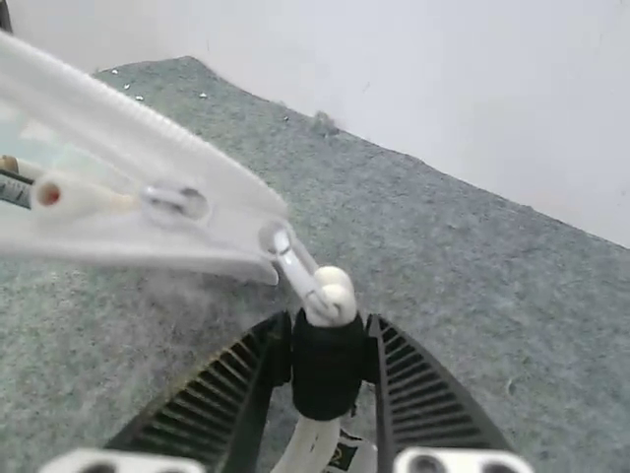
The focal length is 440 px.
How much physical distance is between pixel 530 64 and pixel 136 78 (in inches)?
17.70

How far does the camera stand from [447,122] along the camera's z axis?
0.40m

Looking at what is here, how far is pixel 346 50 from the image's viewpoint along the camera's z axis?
1.437 ft

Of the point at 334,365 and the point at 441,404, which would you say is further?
the point at 334,365

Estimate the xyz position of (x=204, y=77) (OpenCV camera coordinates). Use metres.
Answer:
(-0.155, -0.206, 0.575)

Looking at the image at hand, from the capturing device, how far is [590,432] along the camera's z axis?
0.23m

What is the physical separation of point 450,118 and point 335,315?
0.33 m

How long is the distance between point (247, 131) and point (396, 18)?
7.17 inches

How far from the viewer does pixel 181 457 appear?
76mm

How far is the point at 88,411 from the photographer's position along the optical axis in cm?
21.1

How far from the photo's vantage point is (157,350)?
0.786 feet

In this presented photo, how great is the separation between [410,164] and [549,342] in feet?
0.73

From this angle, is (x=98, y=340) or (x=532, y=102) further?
(x=532, y=102)

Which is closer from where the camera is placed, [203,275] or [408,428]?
[408,428]

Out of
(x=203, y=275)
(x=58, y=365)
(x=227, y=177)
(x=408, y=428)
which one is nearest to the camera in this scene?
(x=408, y=428)

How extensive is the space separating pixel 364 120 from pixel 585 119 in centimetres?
20.0

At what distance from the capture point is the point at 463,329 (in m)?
0.27

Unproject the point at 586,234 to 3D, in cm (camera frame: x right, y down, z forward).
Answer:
(21.7, -0.2, 36.9)

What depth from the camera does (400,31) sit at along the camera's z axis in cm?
39.4

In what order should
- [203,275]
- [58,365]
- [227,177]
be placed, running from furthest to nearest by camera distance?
[203,275], [58,365], [227,177]

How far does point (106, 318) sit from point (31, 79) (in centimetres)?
18.5

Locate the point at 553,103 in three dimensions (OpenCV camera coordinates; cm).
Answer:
(17.7, -10.2, 34.3)

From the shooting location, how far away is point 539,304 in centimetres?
30.1
